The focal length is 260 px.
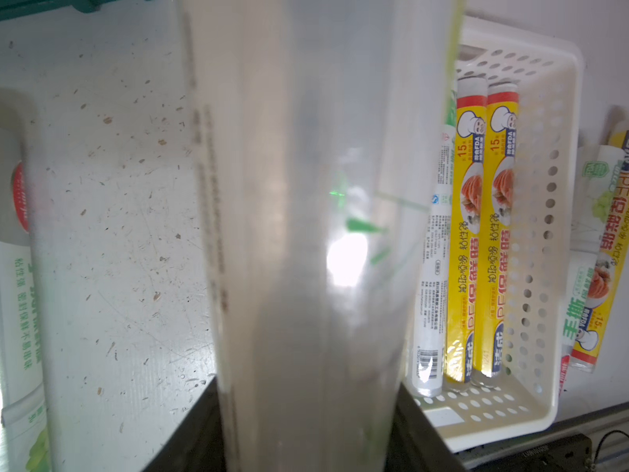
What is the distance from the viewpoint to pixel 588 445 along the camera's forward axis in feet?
1.29

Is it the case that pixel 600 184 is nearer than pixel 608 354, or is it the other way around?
pixel 600 184

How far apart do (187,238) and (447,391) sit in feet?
0.99

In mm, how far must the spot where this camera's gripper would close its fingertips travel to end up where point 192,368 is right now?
208

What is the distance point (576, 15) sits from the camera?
0.34 metres

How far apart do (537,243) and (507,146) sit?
10.0 centimetres

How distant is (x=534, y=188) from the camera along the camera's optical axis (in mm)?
287

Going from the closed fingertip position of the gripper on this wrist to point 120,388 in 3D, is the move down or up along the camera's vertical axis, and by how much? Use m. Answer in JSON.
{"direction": "down", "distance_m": 0.081}

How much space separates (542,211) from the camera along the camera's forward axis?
282 mm

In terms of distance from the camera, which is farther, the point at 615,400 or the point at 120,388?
the point at 615,400

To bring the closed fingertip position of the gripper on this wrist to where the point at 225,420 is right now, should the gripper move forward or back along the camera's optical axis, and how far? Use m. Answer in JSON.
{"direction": "back", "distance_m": 0.019}

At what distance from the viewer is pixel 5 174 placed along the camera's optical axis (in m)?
0.18

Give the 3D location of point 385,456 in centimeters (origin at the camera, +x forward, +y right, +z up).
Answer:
(7.7, 2.0, -5.9)

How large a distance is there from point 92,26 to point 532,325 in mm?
494

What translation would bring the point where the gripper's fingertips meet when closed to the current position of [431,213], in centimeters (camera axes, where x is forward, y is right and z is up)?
(15.6, 11.3, 7.0)

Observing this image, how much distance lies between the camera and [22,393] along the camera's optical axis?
0.624 feet

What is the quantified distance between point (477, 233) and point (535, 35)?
0.17 metres

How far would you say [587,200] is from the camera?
0.33 meters

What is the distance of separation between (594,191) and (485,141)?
16.8 cm

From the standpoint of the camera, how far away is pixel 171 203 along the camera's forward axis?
23.7cm

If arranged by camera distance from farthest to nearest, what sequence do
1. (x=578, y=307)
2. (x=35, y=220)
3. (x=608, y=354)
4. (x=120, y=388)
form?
1. (x=608, y=354)
2. (x=578, y=307)
3. (x=120, y=388)
4. (x=35, y=220)

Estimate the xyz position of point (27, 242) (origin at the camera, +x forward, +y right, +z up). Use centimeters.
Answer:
(19.8, -22.5, -0.4)

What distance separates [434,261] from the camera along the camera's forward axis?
25.7 centimetres

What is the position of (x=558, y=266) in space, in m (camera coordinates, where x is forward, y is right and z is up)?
(0.273, 0.244, -0.028)

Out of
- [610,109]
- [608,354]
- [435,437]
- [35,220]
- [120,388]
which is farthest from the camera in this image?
[608,354]

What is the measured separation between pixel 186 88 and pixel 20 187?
0.479 ft

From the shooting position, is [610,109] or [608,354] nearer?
[610,109]
